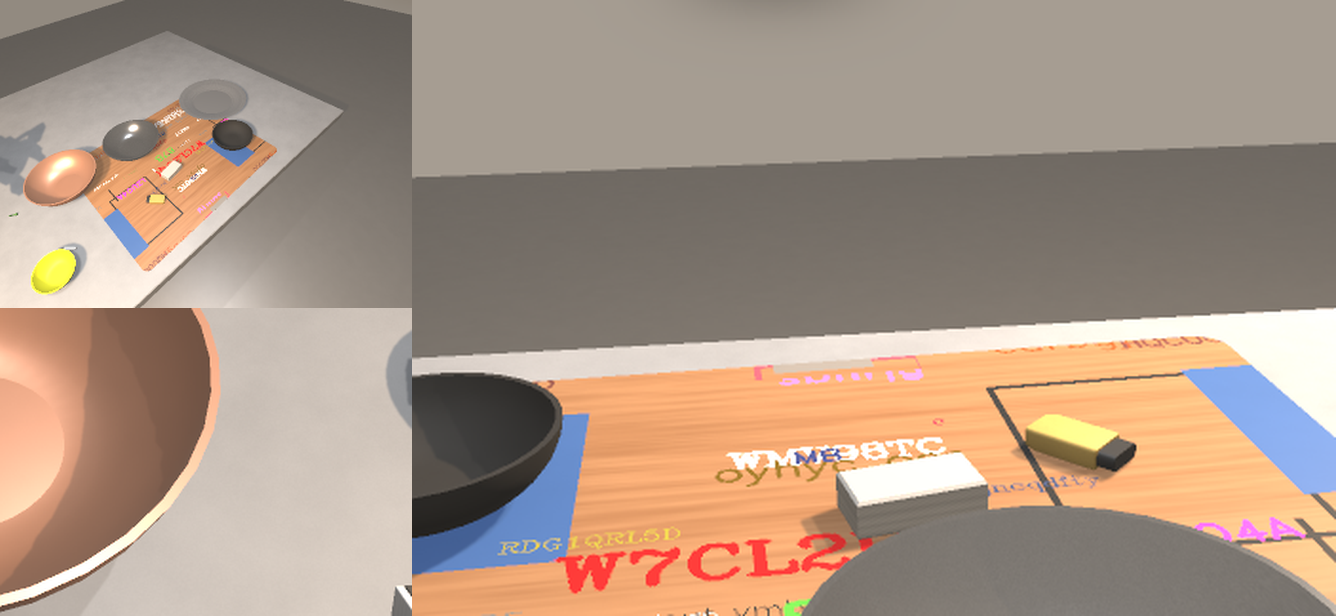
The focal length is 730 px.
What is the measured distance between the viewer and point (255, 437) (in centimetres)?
29.2

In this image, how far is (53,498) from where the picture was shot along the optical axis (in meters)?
0.259

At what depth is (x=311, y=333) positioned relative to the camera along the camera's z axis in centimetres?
33.0

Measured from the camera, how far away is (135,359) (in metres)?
0.281

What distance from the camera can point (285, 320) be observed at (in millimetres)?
333

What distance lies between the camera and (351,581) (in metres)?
0.260

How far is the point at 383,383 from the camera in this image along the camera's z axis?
1.038 feet
